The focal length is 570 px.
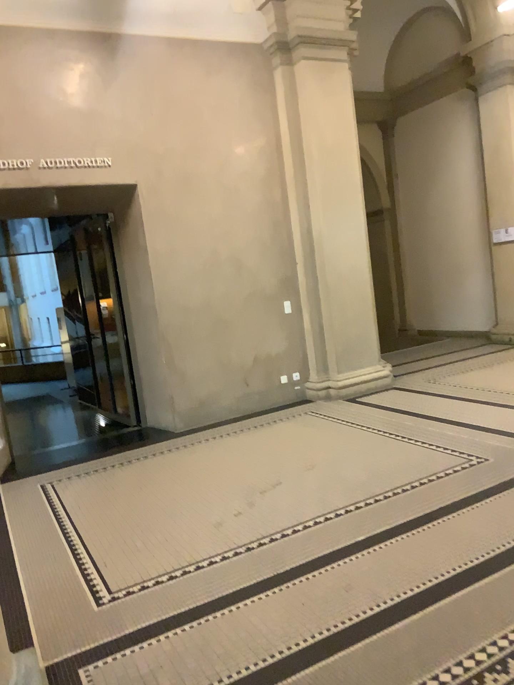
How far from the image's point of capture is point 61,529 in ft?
13.0

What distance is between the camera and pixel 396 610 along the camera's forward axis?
2541 mm

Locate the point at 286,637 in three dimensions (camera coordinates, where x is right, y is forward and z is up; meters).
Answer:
(0.13, 2.45, -1.30)

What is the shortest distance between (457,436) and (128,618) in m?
3.15

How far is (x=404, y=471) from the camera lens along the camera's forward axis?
4.23 metres

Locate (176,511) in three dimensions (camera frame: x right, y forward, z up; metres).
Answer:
(-0.57, 4.07, -1.26)

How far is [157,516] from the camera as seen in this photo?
158 inches

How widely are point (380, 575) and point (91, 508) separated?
7.81ft

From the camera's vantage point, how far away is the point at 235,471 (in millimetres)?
4770

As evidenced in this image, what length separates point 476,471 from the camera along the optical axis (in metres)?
4.06

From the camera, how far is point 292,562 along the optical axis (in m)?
3.12

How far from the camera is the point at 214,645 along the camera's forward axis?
2.46 meters

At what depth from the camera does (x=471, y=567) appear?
2.83 meters

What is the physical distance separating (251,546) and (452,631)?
52.4 inches

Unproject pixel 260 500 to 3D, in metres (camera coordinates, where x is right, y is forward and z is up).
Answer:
(0.03, 4.06, -1.18)
